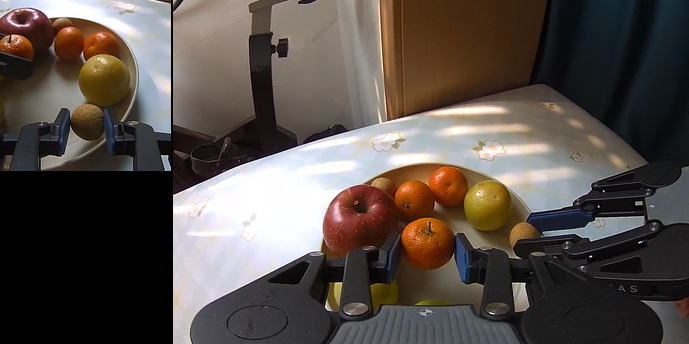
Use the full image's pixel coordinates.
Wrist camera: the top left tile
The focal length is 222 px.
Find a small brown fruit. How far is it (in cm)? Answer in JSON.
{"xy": [87, 121], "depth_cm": 13.3}
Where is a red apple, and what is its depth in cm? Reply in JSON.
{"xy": [25, 27], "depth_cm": 23.0}
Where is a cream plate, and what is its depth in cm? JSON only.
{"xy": [134, 62], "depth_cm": 20.8}
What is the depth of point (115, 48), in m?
0.22
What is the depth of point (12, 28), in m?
0.23
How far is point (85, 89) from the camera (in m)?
0.19
